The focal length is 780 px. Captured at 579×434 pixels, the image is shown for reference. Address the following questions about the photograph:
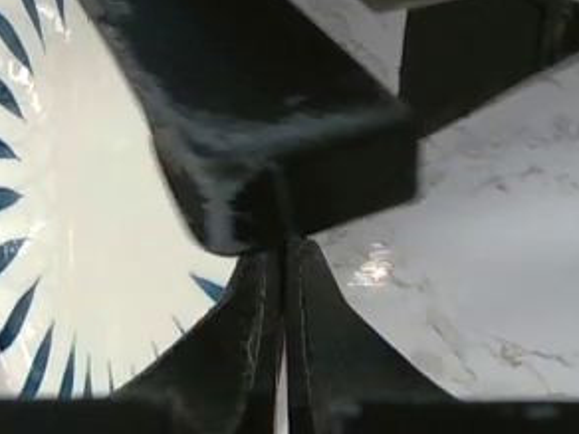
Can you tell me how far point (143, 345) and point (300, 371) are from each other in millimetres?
186

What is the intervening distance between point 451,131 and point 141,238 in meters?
0.112

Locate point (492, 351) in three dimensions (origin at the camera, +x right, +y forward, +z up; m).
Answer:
(0.073, 0.281, -0.048)

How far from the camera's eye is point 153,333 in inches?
10.35

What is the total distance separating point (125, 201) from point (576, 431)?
242mm

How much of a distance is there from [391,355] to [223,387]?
0.022m

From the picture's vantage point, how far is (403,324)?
0.939ft

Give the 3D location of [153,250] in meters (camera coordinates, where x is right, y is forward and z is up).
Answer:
(-0.046, 0.263, -0.011)

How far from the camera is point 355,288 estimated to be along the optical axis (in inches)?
11.32

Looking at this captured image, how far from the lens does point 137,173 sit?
0.265 metres

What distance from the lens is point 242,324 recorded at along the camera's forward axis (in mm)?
103

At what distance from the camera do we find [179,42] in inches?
3.13

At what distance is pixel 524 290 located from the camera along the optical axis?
0.274 meters

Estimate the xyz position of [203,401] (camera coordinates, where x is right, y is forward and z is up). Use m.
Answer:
(-0.008, 0.078, -0.018)

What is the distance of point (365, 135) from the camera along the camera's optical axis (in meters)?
0.069

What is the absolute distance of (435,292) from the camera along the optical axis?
281mm
